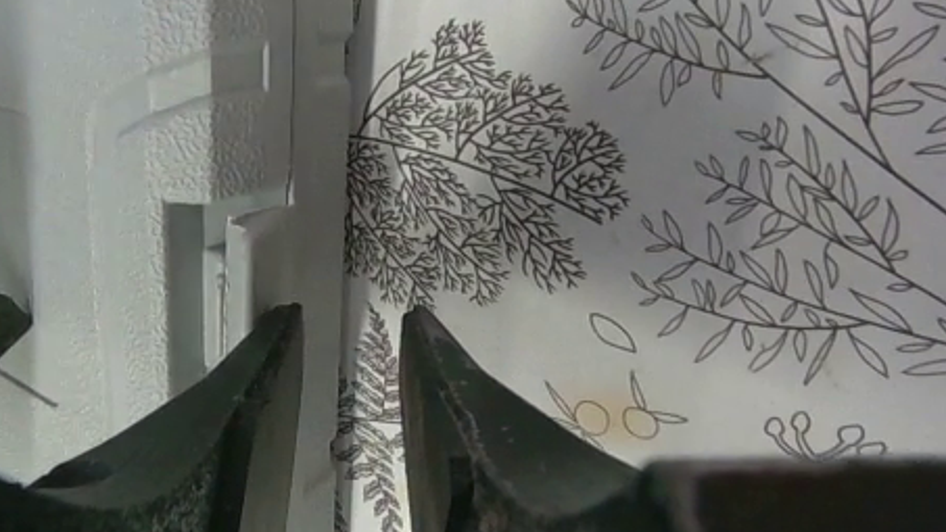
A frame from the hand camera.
the floral cloth @ 681,57 lateral offset: right: 0.052 m
fingertip plane to the floral cloth @ 681,57: 0.019 m
